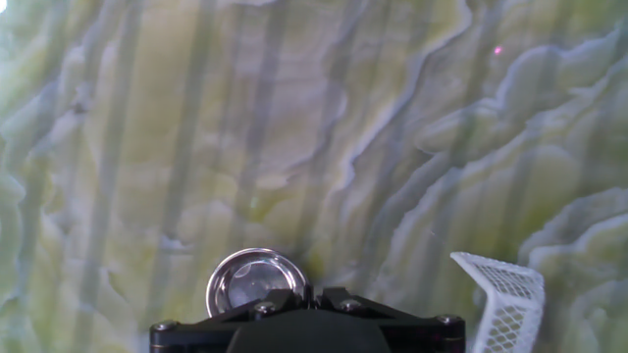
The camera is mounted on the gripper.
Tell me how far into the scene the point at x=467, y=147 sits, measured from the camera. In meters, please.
0.264m

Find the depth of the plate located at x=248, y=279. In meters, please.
0.263m

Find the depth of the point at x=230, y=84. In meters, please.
0.256m

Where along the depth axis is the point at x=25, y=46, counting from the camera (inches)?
9.8in

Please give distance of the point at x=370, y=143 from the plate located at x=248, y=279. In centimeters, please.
10.8cm

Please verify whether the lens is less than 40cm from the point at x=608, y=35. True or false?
true

